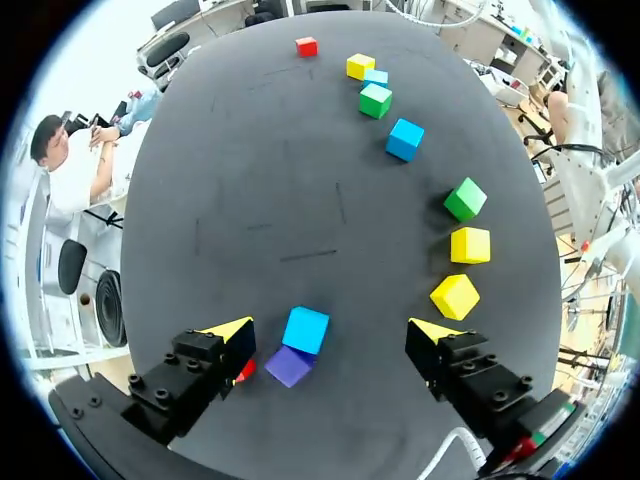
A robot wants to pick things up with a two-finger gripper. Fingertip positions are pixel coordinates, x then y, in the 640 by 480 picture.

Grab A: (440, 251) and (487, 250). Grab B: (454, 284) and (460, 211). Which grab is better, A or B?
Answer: A

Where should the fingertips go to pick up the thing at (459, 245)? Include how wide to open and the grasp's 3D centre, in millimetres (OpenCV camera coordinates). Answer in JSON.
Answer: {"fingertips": [[434, 252], [491, 249]], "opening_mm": 76, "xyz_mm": [137, 7, 180]}

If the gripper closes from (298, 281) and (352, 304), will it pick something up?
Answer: No

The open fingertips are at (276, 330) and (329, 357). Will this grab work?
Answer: Yes

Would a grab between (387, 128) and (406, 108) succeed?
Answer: No

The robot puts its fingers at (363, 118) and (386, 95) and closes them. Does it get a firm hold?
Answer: Yes

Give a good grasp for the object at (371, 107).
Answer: [[356, 97], [393, 115]]

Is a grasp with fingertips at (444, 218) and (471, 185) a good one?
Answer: Yes

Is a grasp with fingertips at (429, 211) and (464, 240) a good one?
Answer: No

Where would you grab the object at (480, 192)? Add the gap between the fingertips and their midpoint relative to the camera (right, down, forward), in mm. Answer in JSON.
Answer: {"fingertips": [[443, 190], [475, 219]], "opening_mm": 48, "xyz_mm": [137, -42, 189]}

